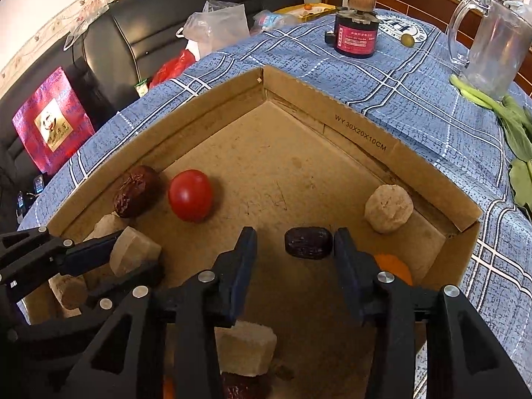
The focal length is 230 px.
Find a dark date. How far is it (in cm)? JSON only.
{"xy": [307, 242], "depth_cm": 11.9}
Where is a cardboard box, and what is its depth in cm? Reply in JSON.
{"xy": [357, 125], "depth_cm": 14.5}
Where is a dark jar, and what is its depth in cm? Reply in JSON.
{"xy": [356, 32], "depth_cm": 23.4}
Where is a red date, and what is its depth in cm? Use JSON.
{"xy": [136, 191], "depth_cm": 12.9}
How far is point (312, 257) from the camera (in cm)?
12.1
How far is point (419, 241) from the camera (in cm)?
13.2
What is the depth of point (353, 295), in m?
0.07
